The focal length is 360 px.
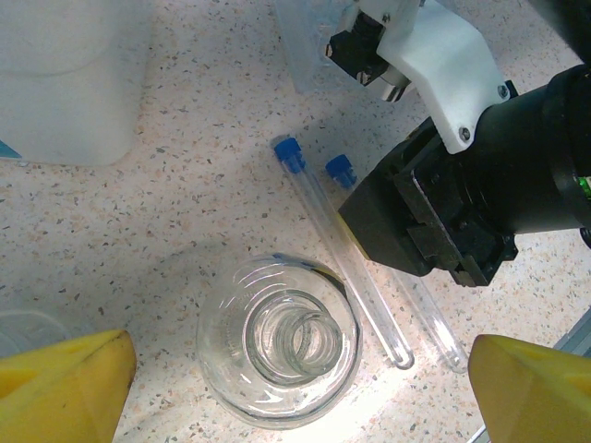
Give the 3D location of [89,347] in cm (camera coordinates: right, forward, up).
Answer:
(-4.6, 7.9, -2.8)

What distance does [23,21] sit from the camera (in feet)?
0.284

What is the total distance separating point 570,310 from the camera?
271mm

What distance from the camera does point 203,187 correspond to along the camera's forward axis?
21.9 cm

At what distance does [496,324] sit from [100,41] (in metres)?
0.277

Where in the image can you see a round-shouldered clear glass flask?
[277,341]

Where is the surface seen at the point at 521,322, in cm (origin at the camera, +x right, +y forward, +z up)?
(16.3, 25.6, -7.3)

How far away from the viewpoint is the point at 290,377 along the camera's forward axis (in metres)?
0.148

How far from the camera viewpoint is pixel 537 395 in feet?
0.221

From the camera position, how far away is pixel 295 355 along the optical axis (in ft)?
0.426

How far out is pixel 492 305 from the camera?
0.832 feet

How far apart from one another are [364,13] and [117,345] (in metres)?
0.146

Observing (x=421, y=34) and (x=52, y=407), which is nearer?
(x=52, y=407)

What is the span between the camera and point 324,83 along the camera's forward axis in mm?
262

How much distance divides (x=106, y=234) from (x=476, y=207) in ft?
0.610

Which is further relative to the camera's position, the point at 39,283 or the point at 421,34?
the point at 39,283

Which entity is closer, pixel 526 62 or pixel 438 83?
pixel 438 83

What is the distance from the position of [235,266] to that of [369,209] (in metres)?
0.086
